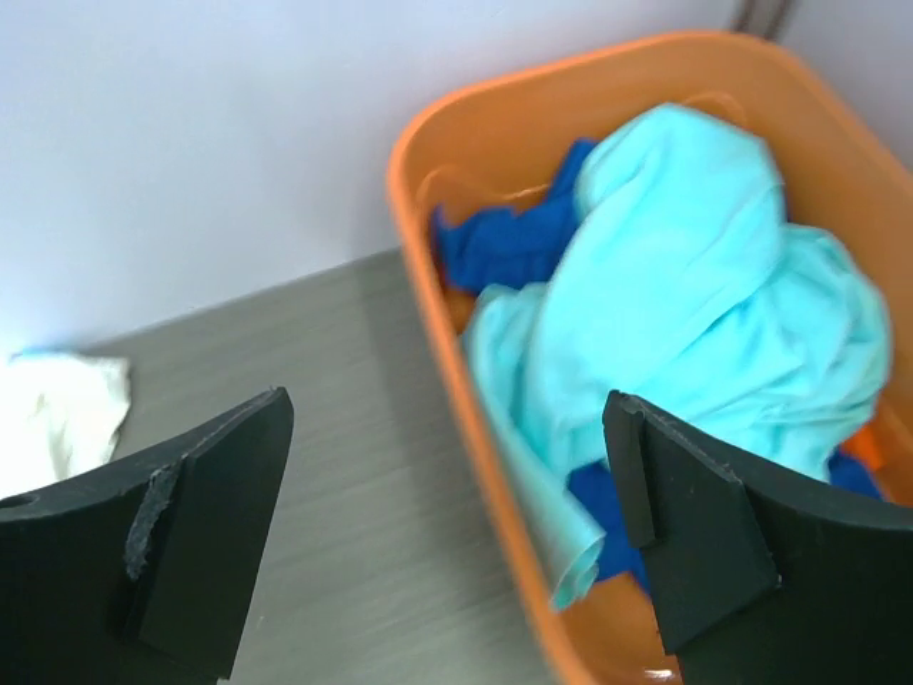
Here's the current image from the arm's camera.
Input: Say someone nudges the cloth at <64, 403> straight away from the middle of the picture. Would it slide left or right?
Output: left
Input: For a person standing where the camera is and facing the same way, which hand, right or left, is nearer to the cloth at <64, 403>?
Output: left
